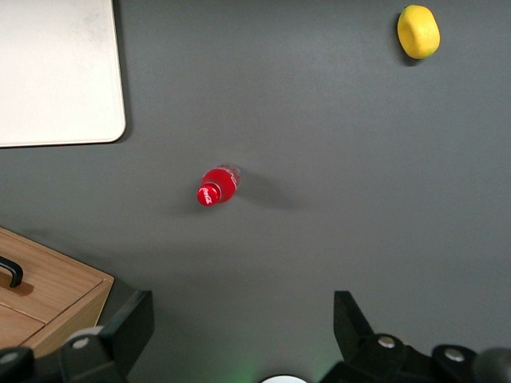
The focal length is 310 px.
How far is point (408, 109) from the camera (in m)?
0.543
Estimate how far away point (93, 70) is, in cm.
54.3
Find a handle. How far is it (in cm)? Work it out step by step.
Position in the image: (14, 269)
Opposite edges: (7, 258), (19, 284)
Apparent span = sqrt((19 - 7)**2 + (284 - 258)**2) = 29 px
True span ~ 4.6 cm
Depth = focal length * true span / apparent span = 310 * 4.6 / 29 = 49.2 cm
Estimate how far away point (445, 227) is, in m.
0.578
